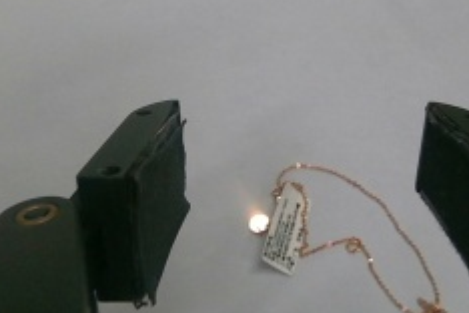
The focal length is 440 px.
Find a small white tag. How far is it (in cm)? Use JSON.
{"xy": [281, 243], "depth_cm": 14.9}
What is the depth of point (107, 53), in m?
0.169
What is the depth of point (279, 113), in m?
0.180
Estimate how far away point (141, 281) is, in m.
0.080
